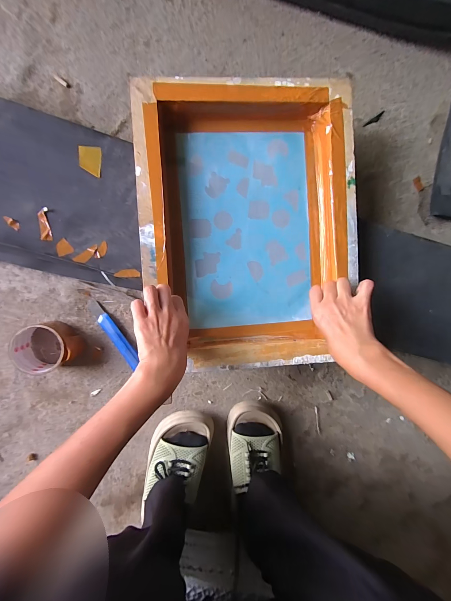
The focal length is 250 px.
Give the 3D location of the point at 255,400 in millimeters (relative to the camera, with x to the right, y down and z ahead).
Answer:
(60, 195, 498)

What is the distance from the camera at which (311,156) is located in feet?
1.364

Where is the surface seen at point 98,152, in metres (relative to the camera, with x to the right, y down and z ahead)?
(-0.193, -0.224, 0.386)

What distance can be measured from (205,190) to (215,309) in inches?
7.33

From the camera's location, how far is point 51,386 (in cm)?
46.4

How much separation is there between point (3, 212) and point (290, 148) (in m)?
0.443

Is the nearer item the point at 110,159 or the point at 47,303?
the point at 110,159

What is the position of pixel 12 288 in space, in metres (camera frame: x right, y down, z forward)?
(-0.370, -0.021, 0.443)

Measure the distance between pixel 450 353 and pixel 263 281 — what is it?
35.7 cm

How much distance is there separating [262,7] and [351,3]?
15.5 cm

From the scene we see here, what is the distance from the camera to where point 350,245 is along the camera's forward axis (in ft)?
1.262

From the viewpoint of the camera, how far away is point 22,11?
1.383 ft

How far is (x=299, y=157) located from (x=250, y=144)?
3.18 inches

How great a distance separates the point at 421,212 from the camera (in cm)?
51.1

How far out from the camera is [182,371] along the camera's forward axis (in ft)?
1.028

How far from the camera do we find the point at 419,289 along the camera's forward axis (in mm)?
434

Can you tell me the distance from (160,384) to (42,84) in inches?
21.24

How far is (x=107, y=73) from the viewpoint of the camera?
1.436 feet

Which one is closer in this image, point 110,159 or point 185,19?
point 110,159

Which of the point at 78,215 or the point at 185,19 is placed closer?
the point at 78,215

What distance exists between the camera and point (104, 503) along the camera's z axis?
49.3 cm
